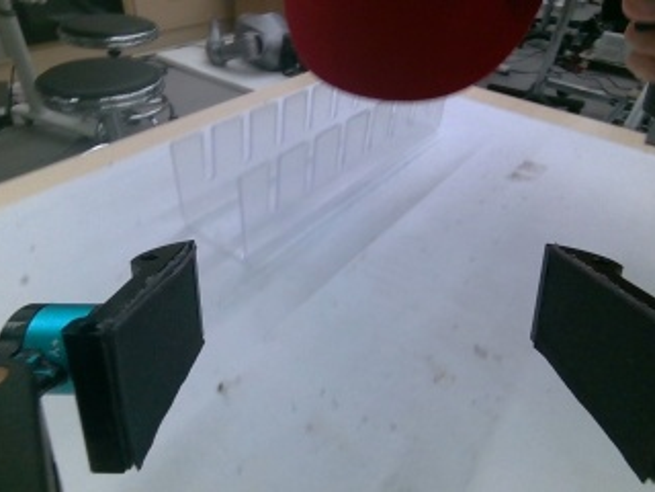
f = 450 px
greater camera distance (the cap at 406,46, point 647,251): point 647,251
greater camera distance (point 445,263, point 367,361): point 445,263
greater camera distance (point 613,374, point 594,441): point 594,441
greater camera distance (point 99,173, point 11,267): point 99,173
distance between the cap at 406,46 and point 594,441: 22.4 cm
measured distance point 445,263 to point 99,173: 29.7 cm
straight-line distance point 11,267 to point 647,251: 45.9 cm
